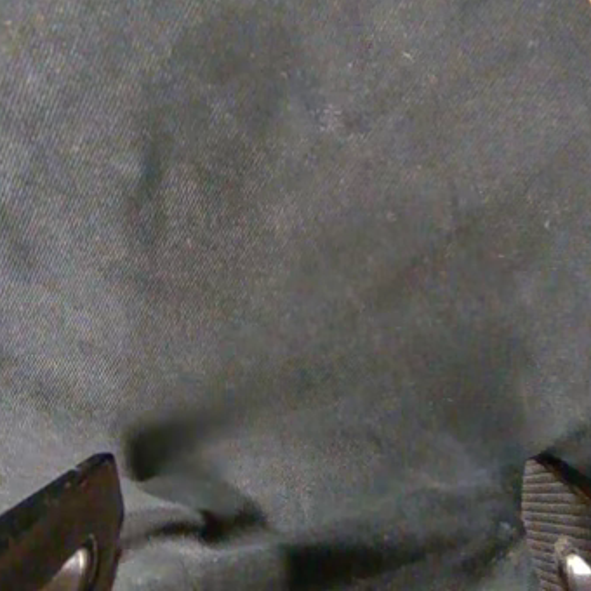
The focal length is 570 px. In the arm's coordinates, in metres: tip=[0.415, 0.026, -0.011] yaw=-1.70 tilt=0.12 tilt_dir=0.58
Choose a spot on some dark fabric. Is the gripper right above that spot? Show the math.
Dark fabric: at (251, 225)
Spot straight below the gripper: (338, 462)
Gap right in the image ≈ -0.014 m
Gap up in the image ≈ 0.043 m
Image right, in the arm's axes = (cos(yaw), sin(yaw)) = (cos(-1.70), sin(-1.70)) = (-0.129, -0.992)
Image up, in the arm's axes = (-sin(yaw), cos(yaw)) = (0.992, -0.129)
Move = gap right × image right + gap up × image up = -0.014 × (-0.129, -0.992) + 0.043 × (0.992, -0.129) = (0.044, 0.008) m
Goal = tip + move = (0.415, 0.026) + (0.044, 0.008) = (0.459, 0.034) m
Distance to move = √(0.044² + 0.008²) = 0.045 m
Lined up (within 0.02 m)? 0.045 ≥ 0.02, so no
